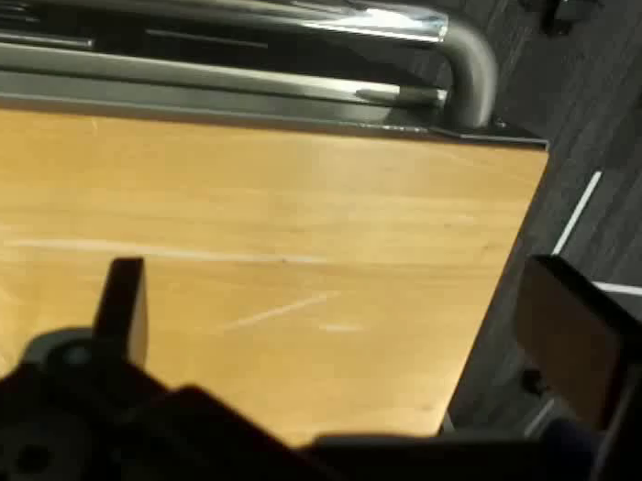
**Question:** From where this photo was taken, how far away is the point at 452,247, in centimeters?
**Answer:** 39.7 centimeters.

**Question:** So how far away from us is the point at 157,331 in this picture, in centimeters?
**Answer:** 34.6 centimeters.

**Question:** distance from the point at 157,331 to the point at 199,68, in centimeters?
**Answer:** My estimate is 13.7 centimeters.

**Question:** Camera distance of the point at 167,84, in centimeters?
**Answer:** The depth is 32.8 centimeters.

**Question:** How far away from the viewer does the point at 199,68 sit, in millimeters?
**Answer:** Somewhere near 329 millimeters.

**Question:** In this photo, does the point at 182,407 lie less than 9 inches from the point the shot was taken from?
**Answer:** Yes

